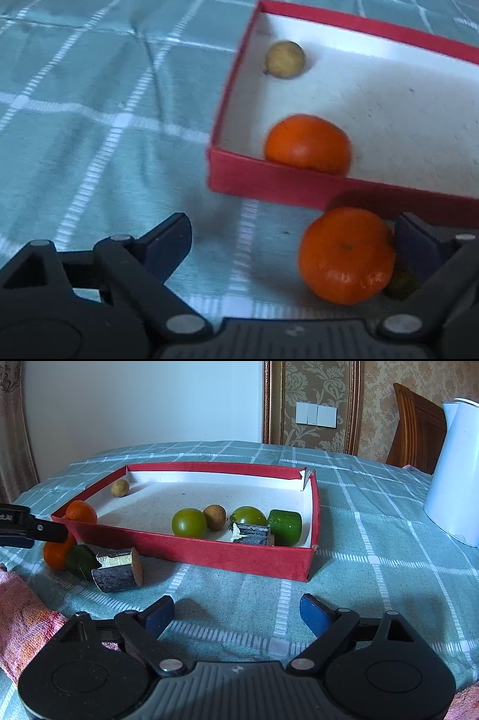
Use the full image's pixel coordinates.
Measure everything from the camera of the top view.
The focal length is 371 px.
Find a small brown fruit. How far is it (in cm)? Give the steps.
Location: (286, 58)
Edges: (265, 60), (305, 60)
Span in pixels = 305 - 265 = 40 px
Actual span: about 3.0 cm
Depth = focal length * actual span / span in pixels = 371 * 3.0 / 40 = 27.8 cm
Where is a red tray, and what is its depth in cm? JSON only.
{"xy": [300, 185], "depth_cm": 18.1}
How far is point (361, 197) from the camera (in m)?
0.183
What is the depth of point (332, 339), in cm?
5.7
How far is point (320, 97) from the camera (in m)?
0.272
